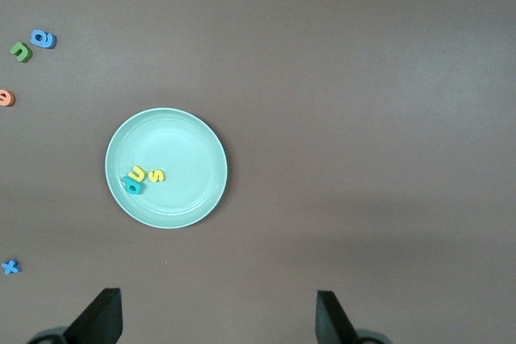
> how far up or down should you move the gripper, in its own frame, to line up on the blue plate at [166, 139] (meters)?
up 0.077 meters
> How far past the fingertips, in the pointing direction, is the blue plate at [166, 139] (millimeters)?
around 400 millimeters
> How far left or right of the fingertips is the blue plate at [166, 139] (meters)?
left 0.114 meters
